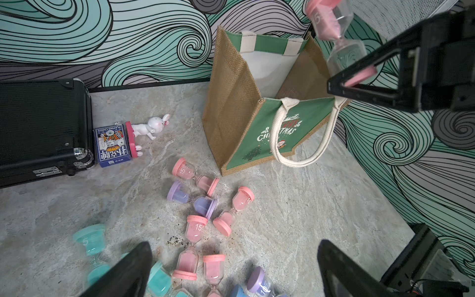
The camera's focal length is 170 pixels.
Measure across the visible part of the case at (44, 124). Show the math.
Actual size ≈ 20.2 cm
Edge pixels: (42, 80), (48, 178)
Apparent size = √((48 - 42)² + (178 - 80)²) = 98 px
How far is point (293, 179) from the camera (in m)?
0.49
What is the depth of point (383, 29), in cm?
45.5
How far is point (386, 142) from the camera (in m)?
0.57
